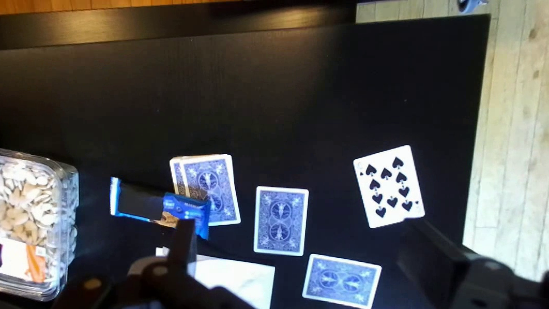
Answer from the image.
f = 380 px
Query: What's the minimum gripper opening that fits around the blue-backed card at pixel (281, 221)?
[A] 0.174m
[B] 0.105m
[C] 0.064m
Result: [C] 0.064m
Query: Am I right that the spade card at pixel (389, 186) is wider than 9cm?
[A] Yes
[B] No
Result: [B] No
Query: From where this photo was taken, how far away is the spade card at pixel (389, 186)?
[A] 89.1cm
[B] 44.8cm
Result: [B] 44.8cm
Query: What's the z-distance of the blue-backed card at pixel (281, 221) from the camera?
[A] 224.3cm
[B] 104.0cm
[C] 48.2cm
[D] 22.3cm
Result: [C] 48.2cm
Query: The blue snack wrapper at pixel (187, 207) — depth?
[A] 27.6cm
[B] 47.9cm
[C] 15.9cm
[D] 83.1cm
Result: [B] 47.9cm
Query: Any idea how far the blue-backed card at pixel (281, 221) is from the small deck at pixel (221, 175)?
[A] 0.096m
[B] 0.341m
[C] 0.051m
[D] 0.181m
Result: [A] 0.096m
